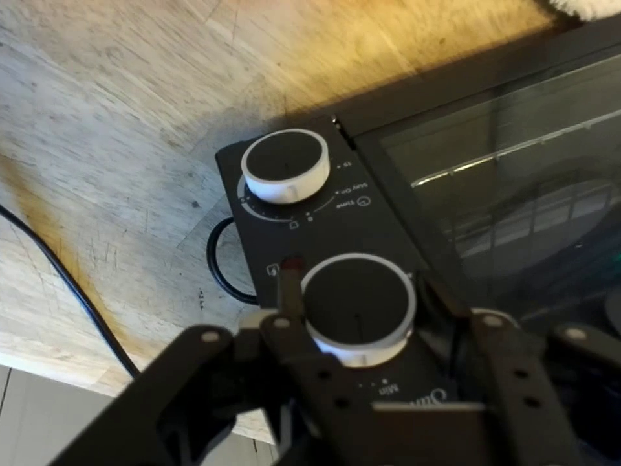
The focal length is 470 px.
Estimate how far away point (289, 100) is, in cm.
28.7
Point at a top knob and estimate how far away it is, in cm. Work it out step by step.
Location: (285, 160)
Endpoints: (245, 179), (328, 153)
Apparent size = √((328 - 245)² + (179 - 153)²) = 87 px
Physical size ≈ 4.0 cm
Depth = focal length · physical size / apparent size = 470 · 4.0 / 87 = 21.6 cm
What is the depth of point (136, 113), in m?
0.272
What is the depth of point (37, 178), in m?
0.283
